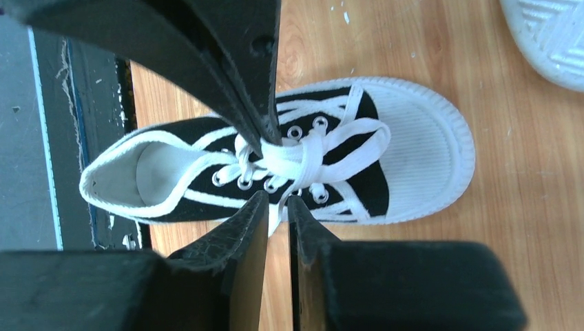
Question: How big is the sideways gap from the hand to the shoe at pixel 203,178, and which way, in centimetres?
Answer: 4.3 cm to the left

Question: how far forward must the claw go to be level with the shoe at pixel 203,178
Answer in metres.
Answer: 0.020 m

